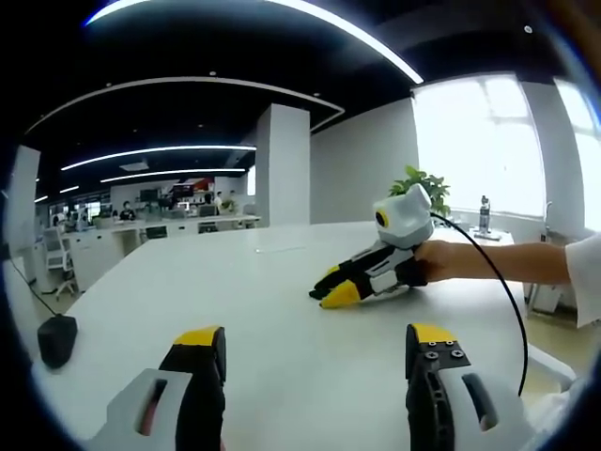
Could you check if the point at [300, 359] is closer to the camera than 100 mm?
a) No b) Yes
a) No
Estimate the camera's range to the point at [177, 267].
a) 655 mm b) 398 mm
b) 398 mm
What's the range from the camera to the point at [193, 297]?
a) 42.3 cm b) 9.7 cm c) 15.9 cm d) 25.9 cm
d) 25.9 cm
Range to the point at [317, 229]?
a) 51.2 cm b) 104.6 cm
b) 104.6 cm
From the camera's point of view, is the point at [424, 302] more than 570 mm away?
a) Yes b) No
b) No
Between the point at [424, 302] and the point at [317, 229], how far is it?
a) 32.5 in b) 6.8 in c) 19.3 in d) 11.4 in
a) 32.5 in
